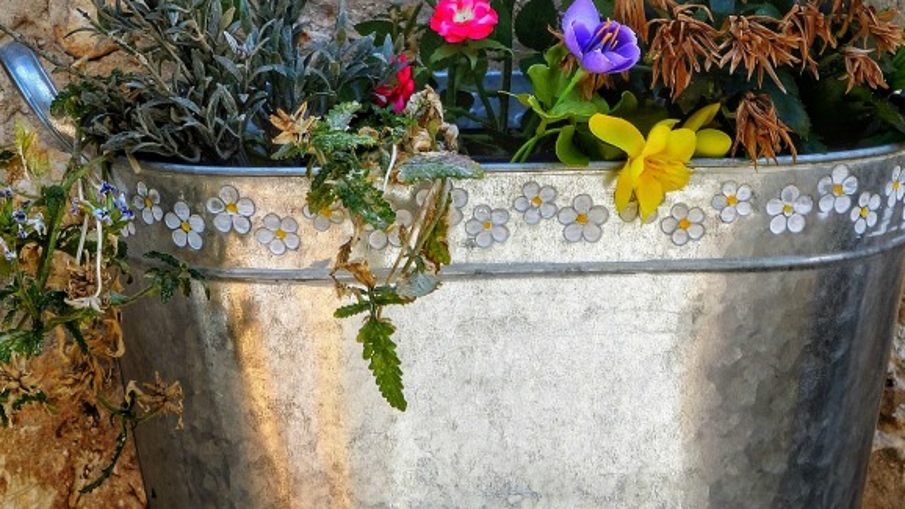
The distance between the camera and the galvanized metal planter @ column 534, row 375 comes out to 867mm.
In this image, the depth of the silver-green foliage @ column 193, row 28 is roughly 834mm.
